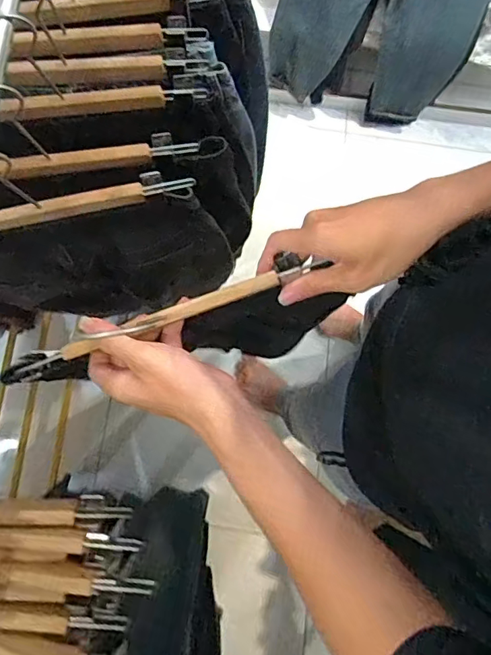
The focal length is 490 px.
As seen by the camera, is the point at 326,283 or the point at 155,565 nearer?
the point at 326,283

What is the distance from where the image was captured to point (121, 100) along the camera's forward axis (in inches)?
18.30

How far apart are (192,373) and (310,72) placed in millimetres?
1240

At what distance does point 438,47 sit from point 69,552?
1384 millimetres

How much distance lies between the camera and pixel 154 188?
473 millimetres

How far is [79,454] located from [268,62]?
1.216 meters

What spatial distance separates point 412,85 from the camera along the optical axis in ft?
4.438

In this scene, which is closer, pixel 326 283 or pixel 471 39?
pixel 326 283

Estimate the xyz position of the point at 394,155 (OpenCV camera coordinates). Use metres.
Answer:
(0.492, -0.584, 1.573)

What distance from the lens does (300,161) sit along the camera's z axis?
159.2 centimetres

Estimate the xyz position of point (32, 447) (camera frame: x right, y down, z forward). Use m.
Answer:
(-0.603, 0.311, 1.477)

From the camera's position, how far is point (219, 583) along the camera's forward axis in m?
1.460

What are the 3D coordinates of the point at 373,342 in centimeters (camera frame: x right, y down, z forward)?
(13.6, 0.7, 55.9)

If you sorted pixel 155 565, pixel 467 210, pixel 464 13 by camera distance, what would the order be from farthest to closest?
pixel 464 13, pixel 155 565, pixel 467 210

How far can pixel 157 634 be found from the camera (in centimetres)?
77.1

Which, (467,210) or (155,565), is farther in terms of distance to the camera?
(155,565)

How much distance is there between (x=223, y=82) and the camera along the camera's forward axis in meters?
0.510

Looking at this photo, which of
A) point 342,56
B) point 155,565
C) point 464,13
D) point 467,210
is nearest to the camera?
point 467,210

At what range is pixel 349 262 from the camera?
15.43 inches

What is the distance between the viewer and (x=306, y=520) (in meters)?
0.417

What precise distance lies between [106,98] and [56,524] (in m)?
0.404

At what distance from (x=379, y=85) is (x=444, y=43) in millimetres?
206

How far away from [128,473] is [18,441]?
0.329 meters
